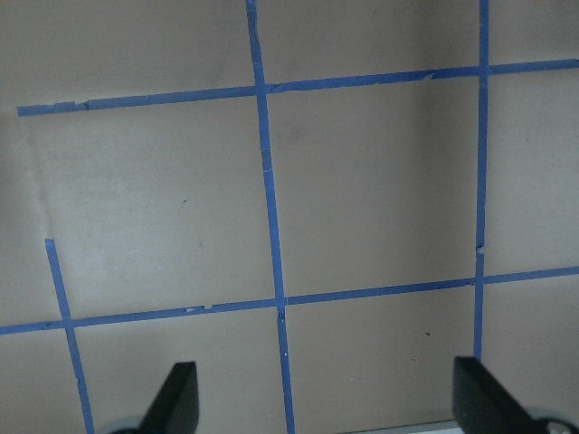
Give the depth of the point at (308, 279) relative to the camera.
48.7 centimetres
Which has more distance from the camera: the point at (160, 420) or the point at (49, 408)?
The point at (49, 408)
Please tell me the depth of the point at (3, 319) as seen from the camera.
47.6 centimetres
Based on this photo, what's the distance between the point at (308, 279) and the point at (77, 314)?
26.8 centimetres
